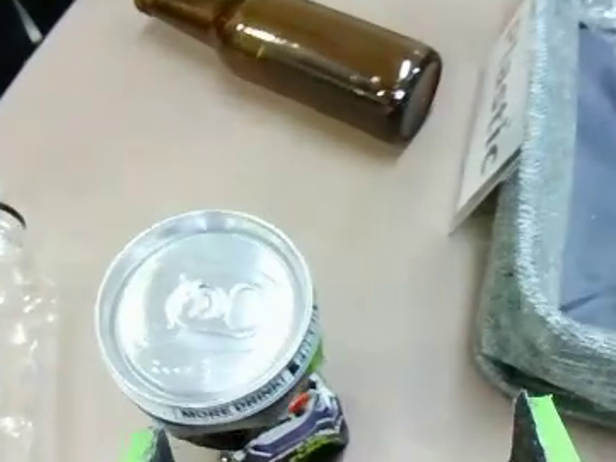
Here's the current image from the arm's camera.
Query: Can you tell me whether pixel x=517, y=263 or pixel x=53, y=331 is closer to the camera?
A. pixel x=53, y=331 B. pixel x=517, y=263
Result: B. pixel x=517, y=263
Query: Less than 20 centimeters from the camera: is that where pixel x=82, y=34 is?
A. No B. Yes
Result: A. No
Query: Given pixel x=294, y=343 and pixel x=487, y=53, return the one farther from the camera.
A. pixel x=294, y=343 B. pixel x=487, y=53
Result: B. pixel x=487, y=53
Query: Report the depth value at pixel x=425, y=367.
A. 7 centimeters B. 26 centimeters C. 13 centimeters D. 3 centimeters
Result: B. 26 centimeters
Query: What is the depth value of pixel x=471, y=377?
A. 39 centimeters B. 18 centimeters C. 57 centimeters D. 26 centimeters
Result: D. 26 centimeters
